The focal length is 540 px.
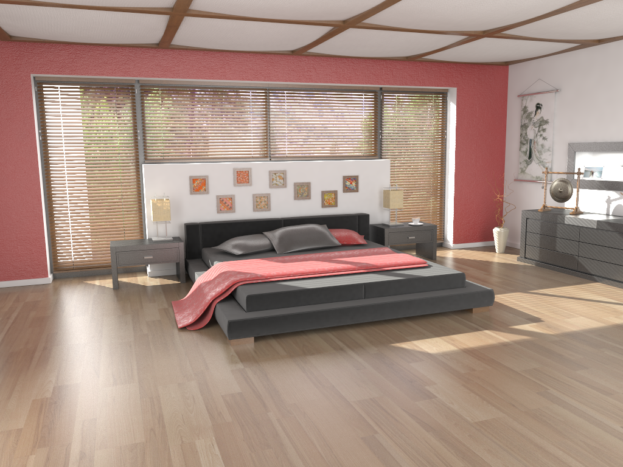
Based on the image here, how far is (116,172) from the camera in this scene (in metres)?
5.83

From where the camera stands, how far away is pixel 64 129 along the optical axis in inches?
221

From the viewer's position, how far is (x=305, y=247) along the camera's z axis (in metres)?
5.47

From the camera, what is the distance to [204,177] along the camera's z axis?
5875mm

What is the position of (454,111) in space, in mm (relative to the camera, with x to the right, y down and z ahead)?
(1855, -1579, 6985)

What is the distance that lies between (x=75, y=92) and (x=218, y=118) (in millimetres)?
1501

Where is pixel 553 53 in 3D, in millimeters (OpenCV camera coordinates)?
(2700, -2014, 6024)

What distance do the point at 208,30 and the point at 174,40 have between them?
657 millimetres

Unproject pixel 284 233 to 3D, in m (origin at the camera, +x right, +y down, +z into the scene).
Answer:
(-0.28, 0.00, 5.53)

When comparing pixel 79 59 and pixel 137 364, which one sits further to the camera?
pixel 79 59

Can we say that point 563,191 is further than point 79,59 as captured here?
Yes

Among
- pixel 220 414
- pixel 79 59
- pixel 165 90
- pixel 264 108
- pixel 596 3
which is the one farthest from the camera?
pixel 264 108

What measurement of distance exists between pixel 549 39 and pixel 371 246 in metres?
2.67

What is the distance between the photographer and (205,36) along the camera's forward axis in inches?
190

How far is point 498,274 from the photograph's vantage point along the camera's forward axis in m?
5.71

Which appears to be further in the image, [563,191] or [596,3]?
[563,191]

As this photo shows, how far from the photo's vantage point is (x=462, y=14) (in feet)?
13.4

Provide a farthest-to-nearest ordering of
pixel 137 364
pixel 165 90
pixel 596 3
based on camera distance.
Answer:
pixel 165 90
pixel 596 3
pixel 137 364

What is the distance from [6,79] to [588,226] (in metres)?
5.89

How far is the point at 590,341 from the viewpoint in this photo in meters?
3.70

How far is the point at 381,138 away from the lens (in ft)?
22.6

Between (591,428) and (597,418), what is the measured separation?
12 centimetres

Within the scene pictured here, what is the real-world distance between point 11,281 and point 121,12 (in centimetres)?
302
